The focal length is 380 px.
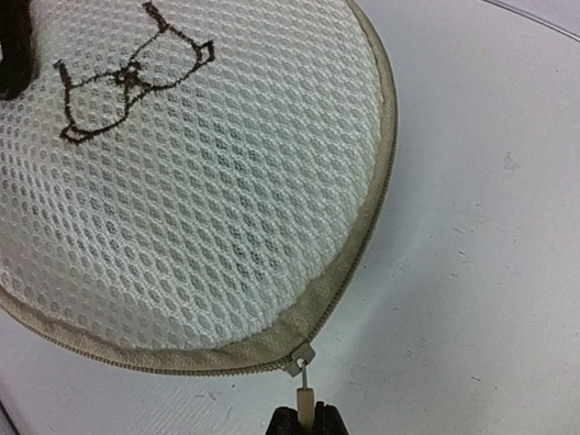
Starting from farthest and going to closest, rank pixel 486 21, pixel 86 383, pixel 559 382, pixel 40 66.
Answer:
pixel 486 21
pixel 86 383
pixel 559 382
pixel 40 66

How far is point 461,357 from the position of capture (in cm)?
21.0

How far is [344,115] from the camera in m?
0.123

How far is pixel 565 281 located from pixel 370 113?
0.211 m

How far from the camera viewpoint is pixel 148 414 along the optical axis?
0.221 metres

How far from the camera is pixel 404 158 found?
0.959 feet

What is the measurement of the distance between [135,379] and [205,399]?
0.056m

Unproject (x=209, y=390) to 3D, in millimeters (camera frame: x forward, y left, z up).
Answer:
(225, 54, -112)

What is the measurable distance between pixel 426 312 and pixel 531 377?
0.280ft

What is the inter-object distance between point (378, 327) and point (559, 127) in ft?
0.847

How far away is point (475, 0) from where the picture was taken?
1.353 feet

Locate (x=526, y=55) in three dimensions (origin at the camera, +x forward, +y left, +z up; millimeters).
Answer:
(343, -265, 187)

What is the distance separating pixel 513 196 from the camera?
0.853 feet

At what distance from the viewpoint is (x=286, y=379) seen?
22.2cm

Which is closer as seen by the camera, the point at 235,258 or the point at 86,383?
the point at 235,258

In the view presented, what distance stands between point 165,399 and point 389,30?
0.424 meters

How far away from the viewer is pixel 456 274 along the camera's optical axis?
23.8 centimetres

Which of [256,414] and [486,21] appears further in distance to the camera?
[486,21]

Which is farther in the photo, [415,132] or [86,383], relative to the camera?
[415,132]

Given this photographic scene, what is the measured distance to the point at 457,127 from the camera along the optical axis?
0.301 m

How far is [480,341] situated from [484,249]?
0.066 meters

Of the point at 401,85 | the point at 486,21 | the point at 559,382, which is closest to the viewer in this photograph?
the point at 559,382

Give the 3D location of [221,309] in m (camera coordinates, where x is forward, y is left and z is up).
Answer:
(0.101, 0.019, -0.025)
